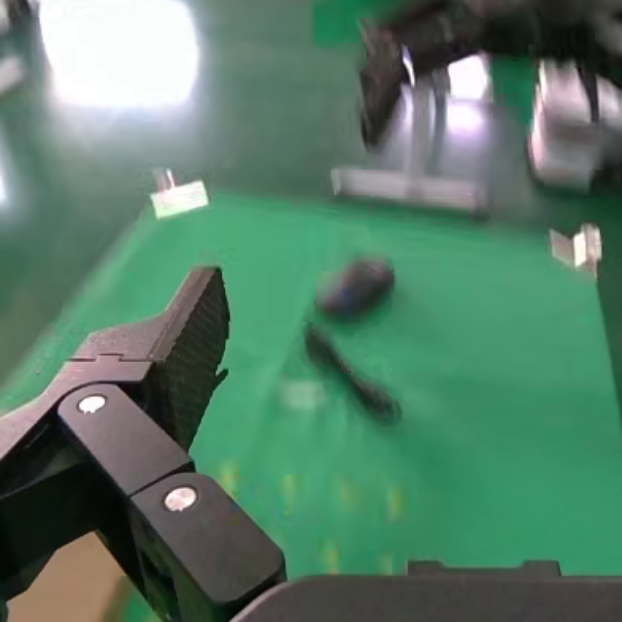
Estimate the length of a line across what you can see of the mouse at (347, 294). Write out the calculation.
Actual size ~ 8.0 cm
Edge pixels: (321, 312), (390, 266)
Size in pixels = sqrt((390 - 321)**2 + (312 - 266)**2) = 83 px
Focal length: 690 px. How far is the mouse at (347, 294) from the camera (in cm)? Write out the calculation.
Distance from the camera = focal length * actual size / size in pixels = 690 * 8.0 / 83 = 66.5 cm
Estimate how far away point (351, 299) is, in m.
0.64
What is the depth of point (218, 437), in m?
0.55
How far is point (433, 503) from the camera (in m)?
0.51
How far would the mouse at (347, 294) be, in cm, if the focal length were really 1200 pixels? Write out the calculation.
Distance from the camera = focal length * actual size / size in pixels = 1200 * 8.0 / 83 = 115.7 cm
